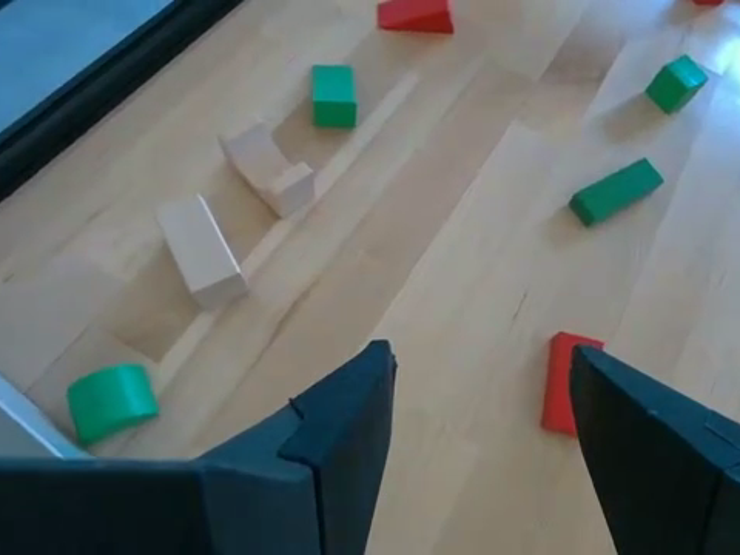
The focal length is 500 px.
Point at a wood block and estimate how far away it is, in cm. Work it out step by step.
Pixel: (198, 245)
Endpoints: (176, 203), (225, 302)
Size in the image = √((225 − 176)² + (302 − 203)²) = 110 px
Actual size ≈ 6.6 cm
Distance = focal length × actual size / size in the image = 500 × 6.6 / 110 = 30.0 cm
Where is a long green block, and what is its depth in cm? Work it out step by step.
Pixel: (335, 100)
Endpoints: (312, 96), (355, 96)
Size in the image = 355 − 312 = 43 px
Actual size ≈ 3.1 cm
Distance = focal length × actual size / size in the image = 500 × 3.1 / 43 = 36.0 cm
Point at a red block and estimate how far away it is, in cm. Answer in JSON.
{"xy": [558, 415], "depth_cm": 30.5}
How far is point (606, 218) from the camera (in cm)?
37.9
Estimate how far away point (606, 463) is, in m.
0.09
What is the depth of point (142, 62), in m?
0.36
